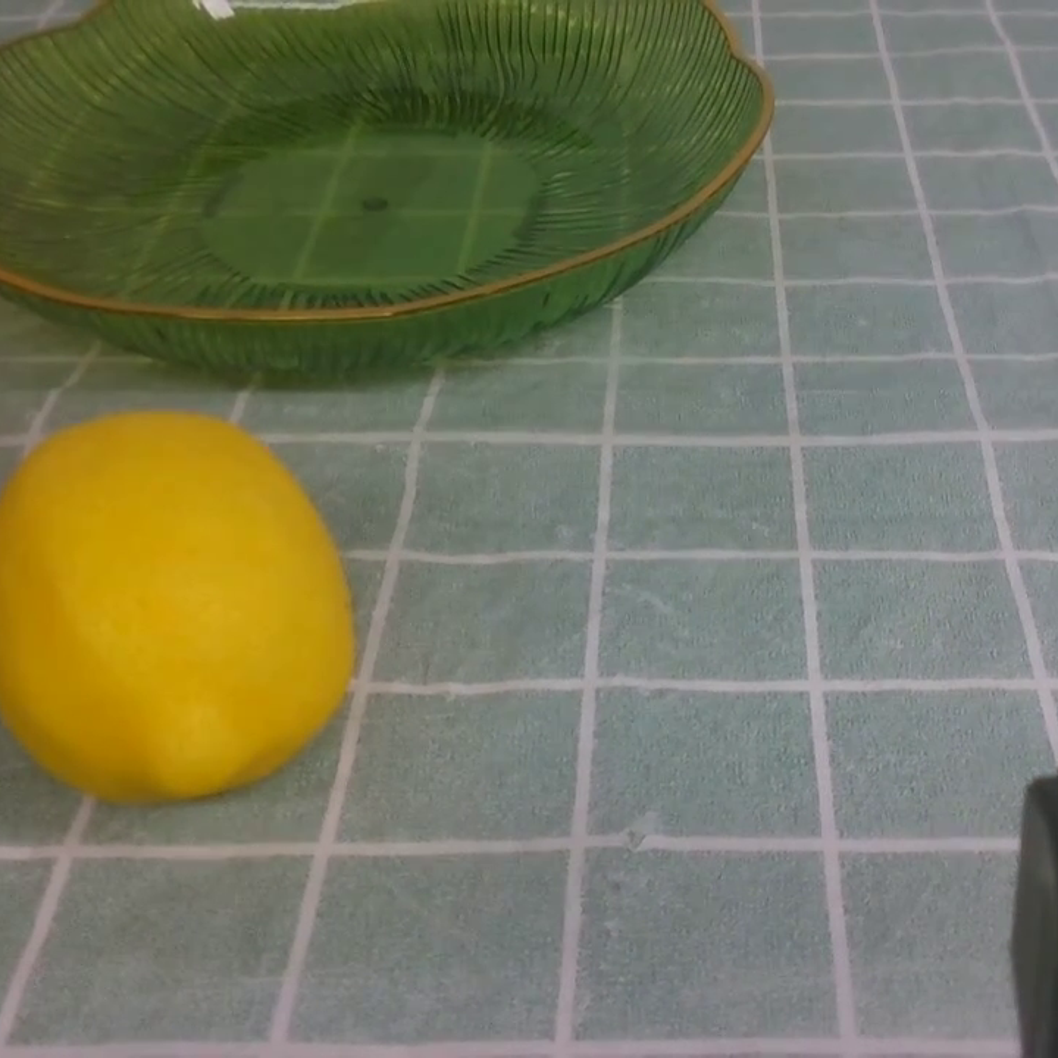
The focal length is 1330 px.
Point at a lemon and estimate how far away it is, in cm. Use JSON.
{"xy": [162, 607], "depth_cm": 23.4}
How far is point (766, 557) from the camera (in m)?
0.313
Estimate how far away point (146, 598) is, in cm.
23.4
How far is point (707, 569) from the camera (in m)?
0.311
